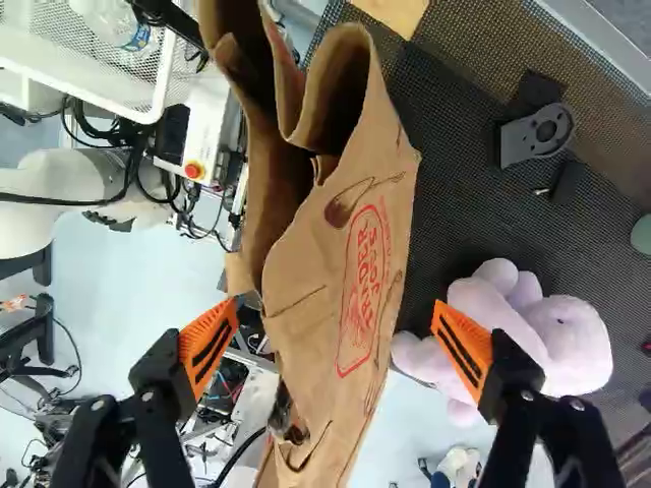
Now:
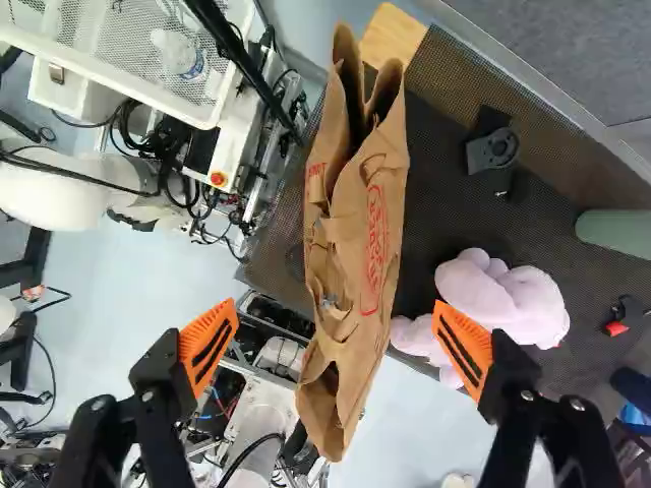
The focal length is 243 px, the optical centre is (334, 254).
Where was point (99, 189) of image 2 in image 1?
[38, 207]
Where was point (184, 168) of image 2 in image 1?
[155, 158]
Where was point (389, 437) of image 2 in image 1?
[395, 413]
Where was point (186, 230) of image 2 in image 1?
[172, 224]
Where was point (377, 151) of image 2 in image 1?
[357, 182]
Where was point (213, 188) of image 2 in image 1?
[190, 180]
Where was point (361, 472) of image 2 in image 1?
[368, 441]
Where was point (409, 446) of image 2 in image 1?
[415, 422]
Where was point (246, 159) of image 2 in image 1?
[226, 143]
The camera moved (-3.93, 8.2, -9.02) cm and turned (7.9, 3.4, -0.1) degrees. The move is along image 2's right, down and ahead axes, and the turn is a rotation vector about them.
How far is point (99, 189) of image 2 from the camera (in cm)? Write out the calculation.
In image 1: (38, 207)
Lens distortion: too large to triangulate
Depth by eye ≈ 38.4 cm
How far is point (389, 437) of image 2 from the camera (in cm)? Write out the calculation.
In image 1: (395, 413)
Lens distortion: small
Corrected for the turn = (395, 413) rotated by (-7.9, -3.4, 0.1) degrees = (385, 463)
Shift in y = 463 − 437 = 26 px
Pixels from centre = 463 − 254 = 209 px
Depth = (focal length × move down − pixels from centre × move ahead) / shift = (243 × 8.2 − 209 × (-9.02)) / 26 = (1992.6 − (-1885.18)) / 26 = 3877.78 / 26 = 149.1 cm
